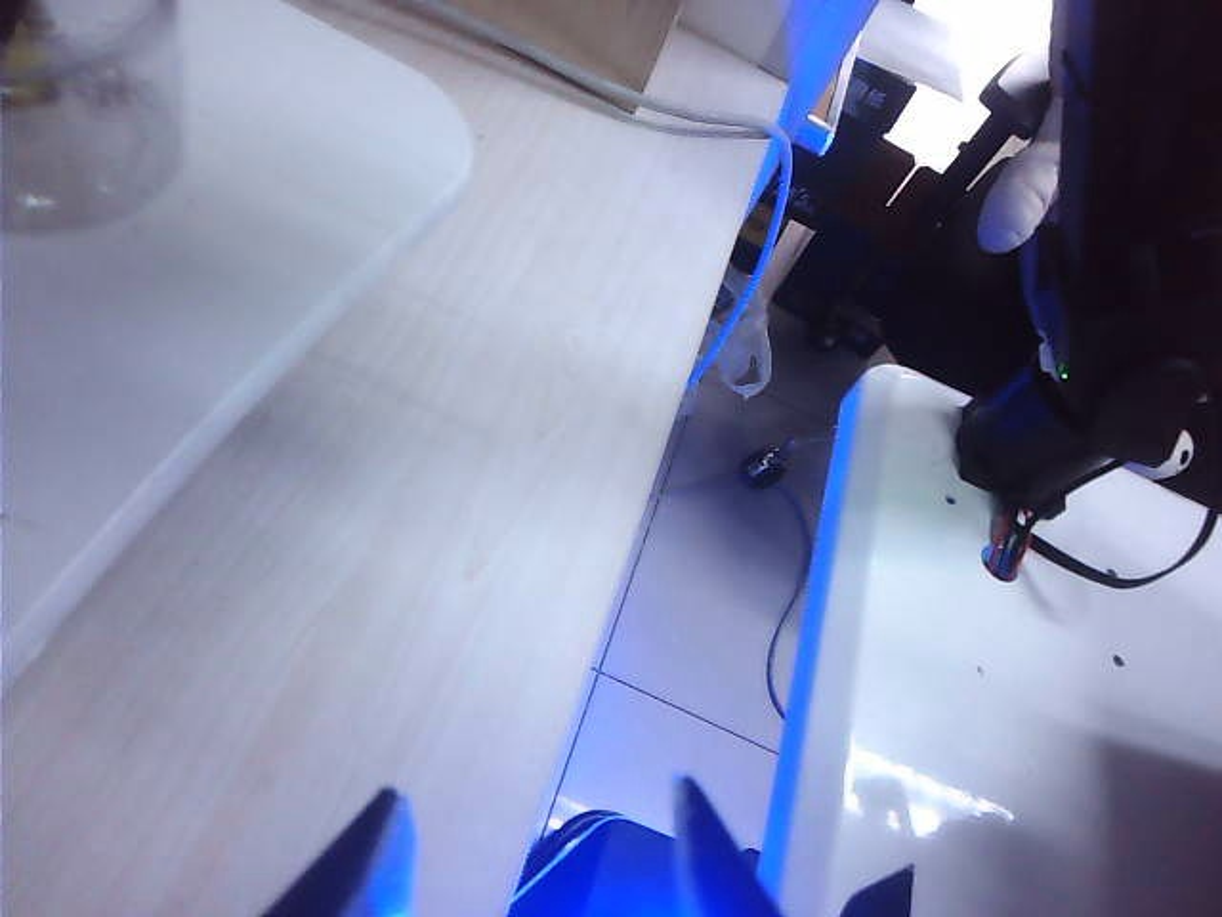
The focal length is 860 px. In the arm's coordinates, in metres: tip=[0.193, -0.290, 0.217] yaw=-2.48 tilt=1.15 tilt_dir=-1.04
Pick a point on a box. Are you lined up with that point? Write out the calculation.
Box: pixel (83, 106)
Spot straight below the gripper: below the picture
Offset right in the picture ≈ -0.158 m
Offset up in the picture ≈ 0.253 m
Picture right, in the arm's axes = (cos(yaw), sin(yaw)) = (cos(-2.48), sin(-2.48)) = (-0.789, -0.614)
Picture up, in the arm's axes = (-sin(yaw), cos(yaw)) = (0.614, -0.789)
Move = offset right * picture right + offset up * picture up = -0.158 * (-0.789, -0.614) + 0.253 * (0.614, -0.789) = (0.280, -0.103) m
New position = tip + move = (0.193, -0.290) + (0.280, -0.103) = (0.473, -0.393) m
Distance to move = sqrt(0.280^2 + (-0.103)^2) = 0.298 m
Lined up (within 0.02 m)? 0.298 >= 0.02, so no
